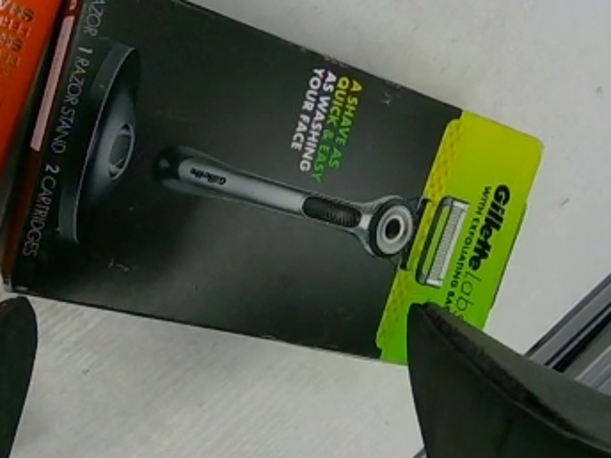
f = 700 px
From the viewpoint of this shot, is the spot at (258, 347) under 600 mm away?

Yep

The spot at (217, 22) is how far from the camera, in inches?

~8.2 in

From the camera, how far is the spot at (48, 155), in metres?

~0.193 m

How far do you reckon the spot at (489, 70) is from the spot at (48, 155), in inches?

~8.3 in

